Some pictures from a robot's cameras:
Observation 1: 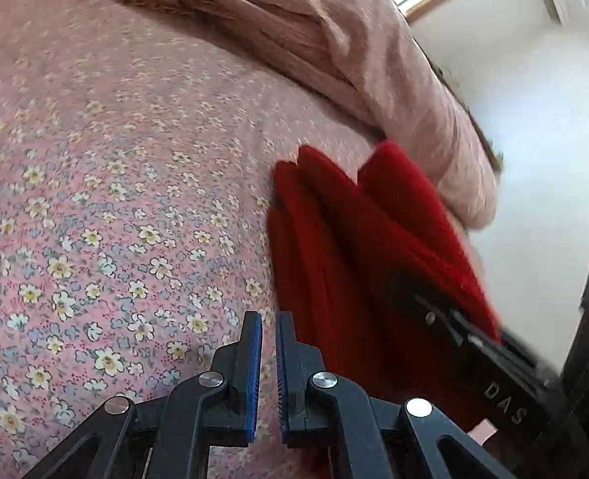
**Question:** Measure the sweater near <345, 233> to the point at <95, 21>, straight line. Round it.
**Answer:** 28 centimeters

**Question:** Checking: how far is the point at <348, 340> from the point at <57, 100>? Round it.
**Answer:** 23 centimeters

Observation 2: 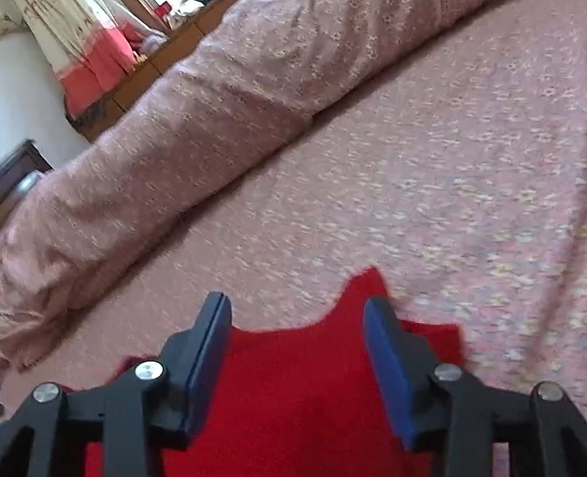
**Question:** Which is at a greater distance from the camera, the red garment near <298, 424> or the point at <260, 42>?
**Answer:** the point at <260, 42>

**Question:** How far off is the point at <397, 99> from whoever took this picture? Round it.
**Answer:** 33 centimeters

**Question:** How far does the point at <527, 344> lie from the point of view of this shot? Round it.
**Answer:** 13 centimeters

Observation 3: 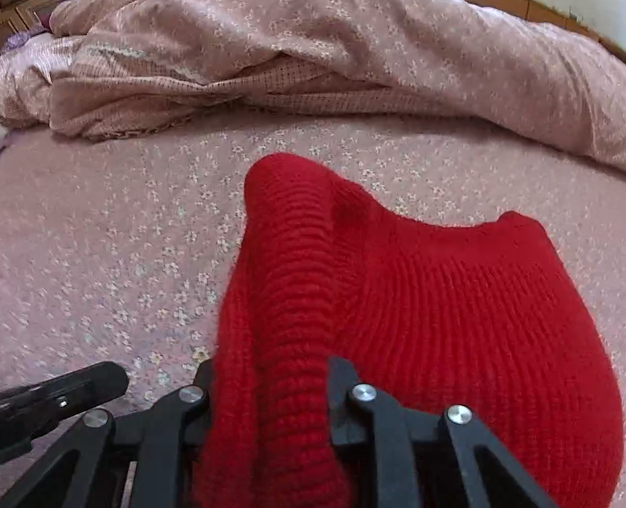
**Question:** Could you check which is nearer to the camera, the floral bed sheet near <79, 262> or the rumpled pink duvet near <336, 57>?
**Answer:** the floral bed sheet

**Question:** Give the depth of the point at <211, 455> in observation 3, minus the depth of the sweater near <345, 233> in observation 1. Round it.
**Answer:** -14 centimeters

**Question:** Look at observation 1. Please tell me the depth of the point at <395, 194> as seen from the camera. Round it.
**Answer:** 20 centimeters

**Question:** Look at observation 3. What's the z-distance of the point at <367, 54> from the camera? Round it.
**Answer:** 27 centimeters

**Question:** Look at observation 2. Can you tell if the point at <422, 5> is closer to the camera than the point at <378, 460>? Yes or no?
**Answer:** no

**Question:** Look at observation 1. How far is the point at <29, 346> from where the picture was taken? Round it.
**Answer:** 8 centimeters

